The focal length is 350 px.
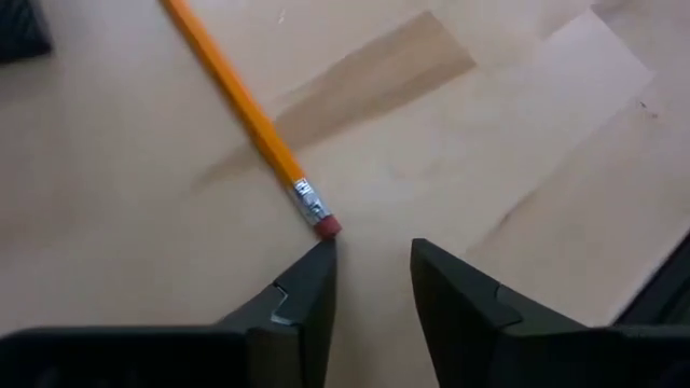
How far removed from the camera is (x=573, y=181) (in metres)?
0.134

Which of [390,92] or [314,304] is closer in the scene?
[314,304]

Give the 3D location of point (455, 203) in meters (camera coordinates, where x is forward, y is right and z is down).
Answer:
(0.123, 0.038, 0.002)

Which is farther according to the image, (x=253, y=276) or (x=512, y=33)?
(x=512, y=33)

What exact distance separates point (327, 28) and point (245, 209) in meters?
0.077

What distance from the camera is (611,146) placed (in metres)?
0.142

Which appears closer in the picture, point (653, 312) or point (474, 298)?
point (474, 298)

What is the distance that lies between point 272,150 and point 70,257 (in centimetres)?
6.5

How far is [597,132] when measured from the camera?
0.468ft

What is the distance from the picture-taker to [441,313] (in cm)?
7.9

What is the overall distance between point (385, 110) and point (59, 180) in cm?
10.6

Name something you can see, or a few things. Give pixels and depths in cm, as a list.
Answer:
- pencil (248, 113): 11.5 cm

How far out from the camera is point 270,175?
0.375 ft

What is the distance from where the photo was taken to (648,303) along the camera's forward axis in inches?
4.90

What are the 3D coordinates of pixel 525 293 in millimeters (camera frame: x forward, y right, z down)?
(118, 61, 33)

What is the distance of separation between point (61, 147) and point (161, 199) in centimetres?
3.4

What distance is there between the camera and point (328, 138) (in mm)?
121

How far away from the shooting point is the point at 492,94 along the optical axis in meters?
0.139
